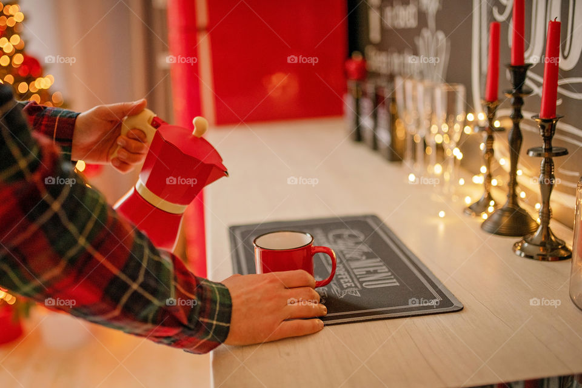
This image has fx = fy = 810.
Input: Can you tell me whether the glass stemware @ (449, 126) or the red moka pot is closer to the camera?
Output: the red moka pot
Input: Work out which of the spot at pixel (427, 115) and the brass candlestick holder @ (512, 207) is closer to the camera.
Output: the brass candlestick holder @ (512, 207)
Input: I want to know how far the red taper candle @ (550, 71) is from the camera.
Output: 1100 mm
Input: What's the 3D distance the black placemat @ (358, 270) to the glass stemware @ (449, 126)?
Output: 415 mm
